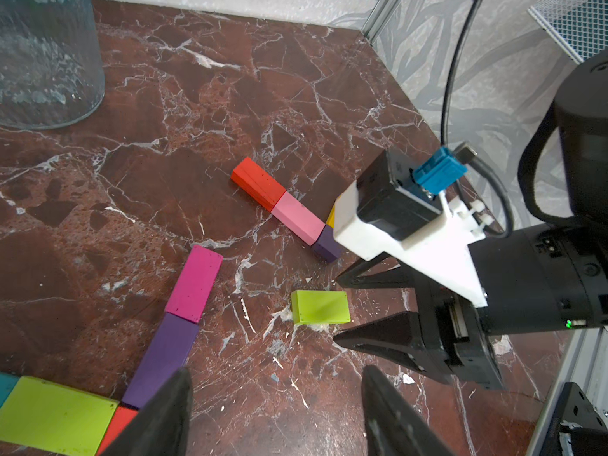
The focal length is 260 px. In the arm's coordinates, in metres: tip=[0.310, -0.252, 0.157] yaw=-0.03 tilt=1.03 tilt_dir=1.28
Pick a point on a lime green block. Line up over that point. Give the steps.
Lime green block: at (54, 418)
Spot straight below the gripper: (207, 384)
Offset right in the image: about -0.094 m
Offset up in the image: about -0.018 m
Image right, in the arm's axes = (cos(yaw), sin(yaw)) = (cos(-0.03), sin(-0.03)) = (1.000, -0.030)
Image up, in the arm's axes = (-sin(yaw), cos(yaw)) = (0.030, 1.000)
Move = offset right * image right + offset up * image up = -0.094 * (1.000, -0.030) + (-0.018) * (0.030, 1.000) = (-0.095, -0.015) m
Goal = tip + move = (0.310, -0.252) + (-0.095, -0.015) = (0.215, -0.267) m
Distance to move = sqrt((-0.095)^2 + (-0.015)^2) = 0.096 m
Lined up before the move (within 0.02 m)? 0.096 >= 0.02, so no
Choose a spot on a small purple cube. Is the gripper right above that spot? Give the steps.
Small purple cube: at (326, 248)
Spot straight below the gripper: (207, 384)
Offset right in the image: about 0.114 m
Offset up in the image: about 0.126 m
Image right, in the arm's axes = (cos(yaw), sin(yaw)) = (cos(-0.03), sin(-0.03)) = (1.000, -0.030)
Image up, in the arm's axes = (-sin(yaw), cos(yaw)) = (0.030, 1.000)
Move = offset right * image right + offset up * image up = 0.114 * (1.000, -0.030) + 0.126 * (0.030, 1.000) = (0.118, 0.123) m
Goal = tip + move = (0.310, -0.252) + (0.118, 0.123) = (0.428, -0.129) m
Distance to move = sqrt(0.118^2 + 0.123^2) = 0.170 m
Lined up (within 0.02 m)? 0.170 >= 0.02, so no
